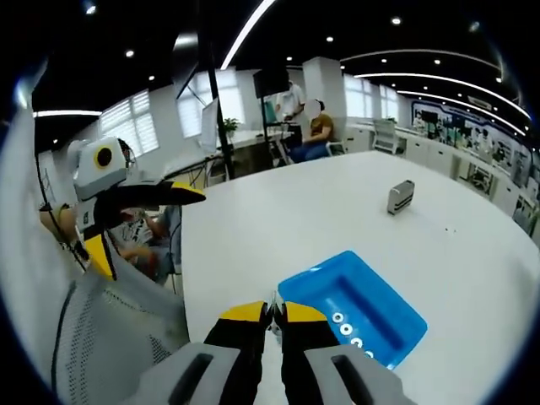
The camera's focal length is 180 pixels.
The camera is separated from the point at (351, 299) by 22.3 cm.
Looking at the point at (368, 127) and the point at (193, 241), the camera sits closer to the point at (193, 241).
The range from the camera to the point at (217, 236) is 40.0 cm.
